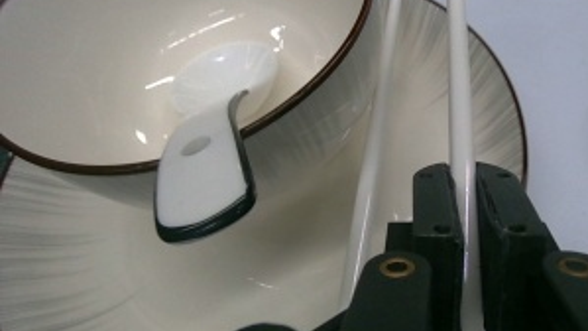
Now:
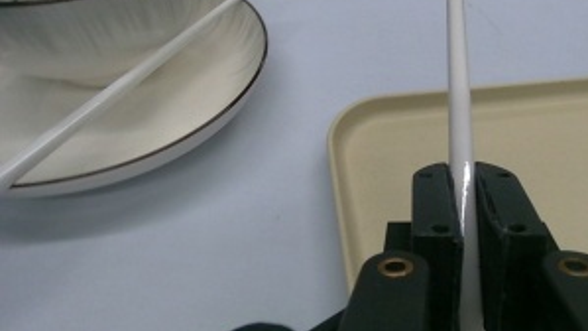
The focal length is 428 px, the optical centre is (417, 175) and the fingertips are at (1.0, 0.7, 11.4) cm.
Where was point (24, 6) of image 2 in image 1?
[265, 127]
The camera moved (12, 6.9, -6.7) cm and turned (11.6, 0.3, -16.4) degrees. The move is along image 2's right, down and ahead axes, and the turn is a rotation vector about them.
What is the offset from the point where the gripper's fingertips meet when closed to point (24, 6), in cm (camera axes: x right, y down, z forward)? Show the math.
Match in image 1: (265, 127)
Lens distortion: small
With the camera's turn undone = (265, 127) rotated by (-11.6, -0.3, 16.4) degrees = (272, 172)
Shift in x = 272 − 24 = 248 px
Pixels from centre = 272 − 417 = -145 px
Depth = (focal length × move right − pixels from centre × move ahead) ÷ shift = (428 × 12 − (-145) × (-6.7)) ÷ 248 = (5136 − 971.5) ÷ 248 = 4164.5 ÷ 248 = 16.8 cm
Right of the camera = (x − centre x) × depth ÷ focal length = (24 − 417) × 16.8 ÷ 428 = -15.4 cm
Down from the camera = (y − centre y) × depth ÷ focal length = (6 − 175) × 16.8 ÷ 428 = -6.6 cm
From the fingertips = (right, down, depth) − fingertips = (-15.4, -6.6, 16.8) − (1.0, 0.7, 11.4) = (-16.4, -7.3, 5.4) cm
Would the fingertips close on that exact spot? no
